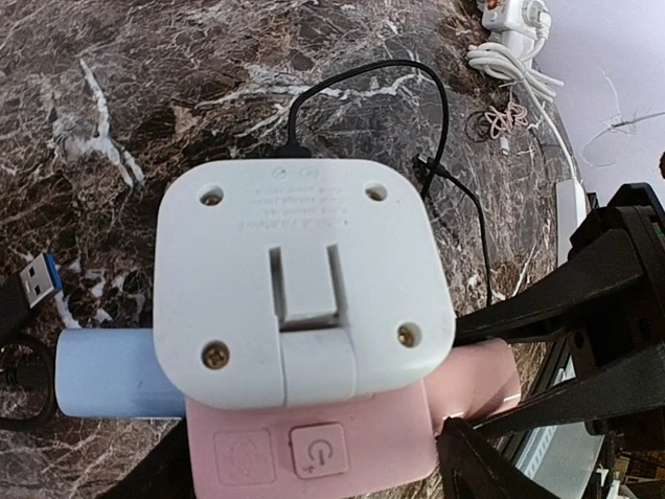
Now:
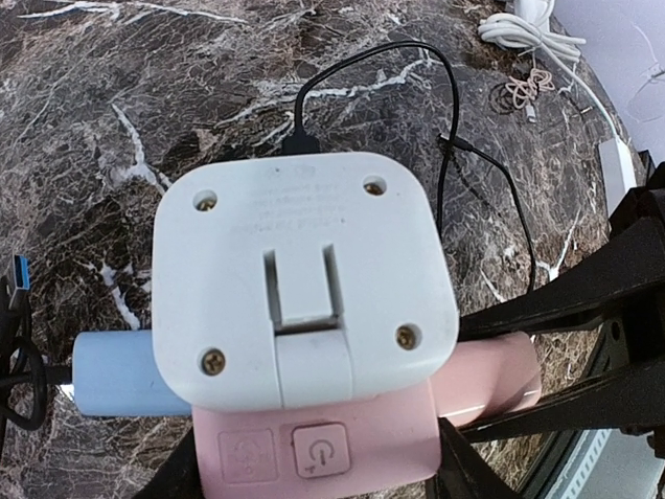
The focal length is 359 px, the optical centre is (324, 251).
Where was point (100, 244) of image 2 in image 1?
[43, 230]
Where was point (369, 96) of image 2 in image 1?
[361, 103]
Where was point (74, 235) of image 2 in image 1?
[12, 216]
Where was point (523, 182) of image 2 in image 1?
[490, 212]
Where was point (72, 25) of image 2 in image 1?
out of view
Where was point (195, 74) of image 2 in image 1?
[181, 42]
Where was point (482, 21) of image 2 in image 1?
[472, 47]
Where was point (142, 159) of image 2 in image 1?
[106, 132]
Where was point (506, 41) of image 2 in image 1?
[492, 70]
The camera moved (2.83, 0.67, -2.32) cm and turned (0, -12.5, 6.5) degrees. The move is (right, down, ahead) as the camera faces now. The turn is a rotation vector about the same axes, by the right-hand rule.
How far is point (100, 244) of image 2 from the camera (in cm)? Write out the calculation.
In image 1: (43, 230)
Lens distortion: too large to triangulate
Depth by eye: about 16.0 cm
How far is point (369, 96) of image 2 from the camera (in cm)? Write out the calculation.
In image 1: (361, 103)
Lens distortion: too large to triangulate
Depth by eye: about 23.3 cm
